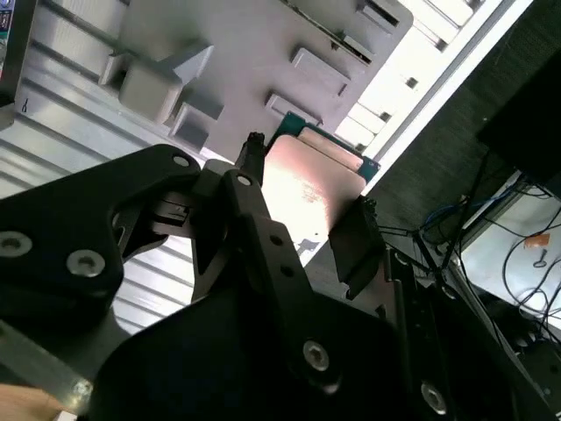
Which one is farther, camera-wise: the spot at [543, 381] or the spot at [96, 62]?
spot at [543, 381]
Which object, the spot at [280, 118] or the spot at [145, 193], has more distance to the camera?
spot at [280, 118]
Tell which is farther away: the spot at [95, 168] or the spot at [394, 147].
spot at [394, 147]
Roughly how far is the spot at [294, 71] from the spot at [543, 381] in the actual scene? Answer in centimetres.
204.3
